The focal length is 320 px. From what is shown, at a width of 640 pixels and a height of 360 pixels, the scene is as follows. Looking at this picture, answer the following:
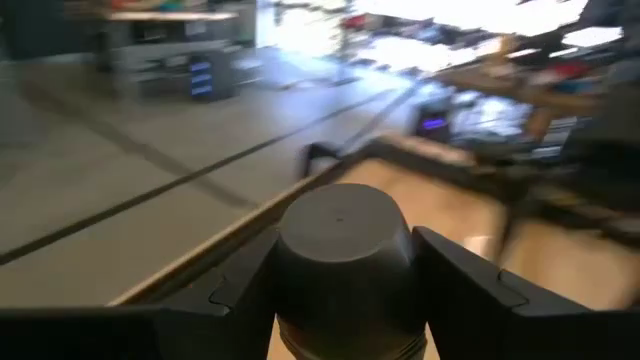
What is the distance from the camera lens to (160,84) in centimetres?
367.2

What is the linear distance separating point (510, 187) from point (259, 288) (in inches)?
8.98

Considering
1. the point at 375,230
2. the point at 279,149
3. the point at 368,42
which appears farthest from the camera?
the point at 368,42

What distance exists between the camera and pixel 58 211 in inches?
69.28

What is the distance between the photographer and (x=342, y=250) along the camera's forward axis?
0.262 ft

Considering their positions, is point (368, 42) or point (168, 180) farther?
point (368, 42)

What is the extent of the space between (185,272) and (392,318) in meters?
0.345

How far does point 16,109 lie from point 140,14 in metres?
1.363

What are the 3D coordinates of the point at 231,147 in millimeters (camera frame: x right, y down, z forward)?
(-734, -289, 2630)

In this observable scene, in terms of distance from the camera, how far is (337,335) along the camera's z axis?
83mm

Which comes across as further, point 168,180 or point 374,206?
point 168,180

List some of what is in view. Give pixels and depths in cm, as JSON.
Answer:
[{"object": "mini bottle", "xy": [342, 262], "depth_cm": 7.7}]

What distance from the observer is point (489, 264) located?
0.078m

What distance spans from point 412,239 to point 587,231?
622 millimetres

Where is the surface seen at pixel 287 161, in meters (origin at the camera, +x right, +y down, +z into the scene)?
(-0.267, -0.167, 2.515)

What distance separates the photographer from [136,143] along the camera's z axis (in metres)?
2.532

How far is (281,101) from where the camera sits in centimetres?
381.0

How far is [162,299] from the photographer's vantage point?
13.29 inches
